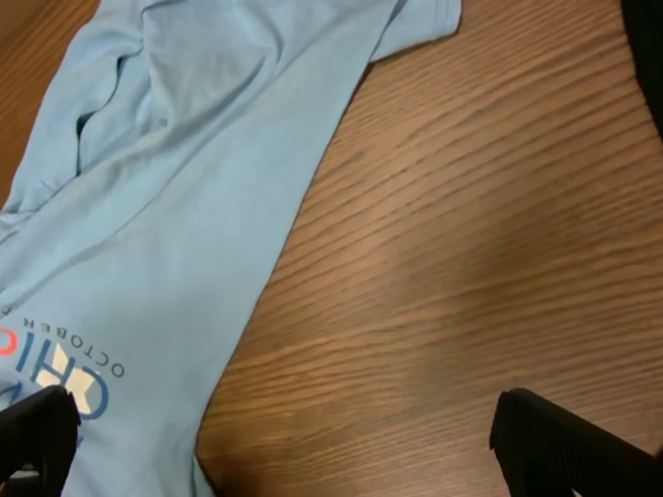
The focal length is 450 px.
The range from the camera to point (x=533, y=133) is 308 mm.
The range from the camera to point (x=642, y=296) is 304 mm.
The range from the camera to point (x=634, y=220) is 300 mm.
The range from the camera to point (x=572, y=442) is 75 mm.
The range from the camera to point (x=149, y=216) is 387 mm.
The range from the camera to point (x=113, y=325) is 410 mm.
